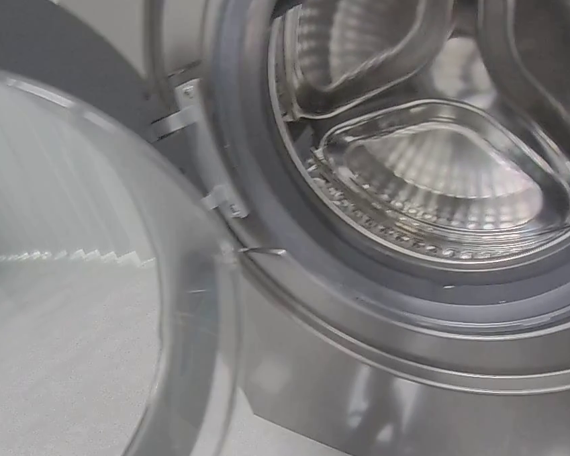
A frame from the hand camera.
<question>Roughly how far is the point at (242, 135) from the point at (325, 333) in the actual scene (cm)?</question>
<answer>20.7 cm.</answer>
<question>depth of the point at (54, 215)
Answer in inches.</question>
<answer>59.4 in.</answer>
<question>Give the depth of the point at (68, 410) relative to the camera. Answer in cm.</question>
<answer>67.7 cm.</answer>
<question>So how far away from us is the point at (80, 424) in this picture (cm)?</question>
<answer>62.7 cm.</answer>
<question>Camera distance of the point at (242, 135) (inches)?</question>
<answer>11.4 in.</answer>
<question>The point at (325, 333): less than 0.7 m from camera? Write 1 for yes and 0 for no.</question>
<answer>1</answer>
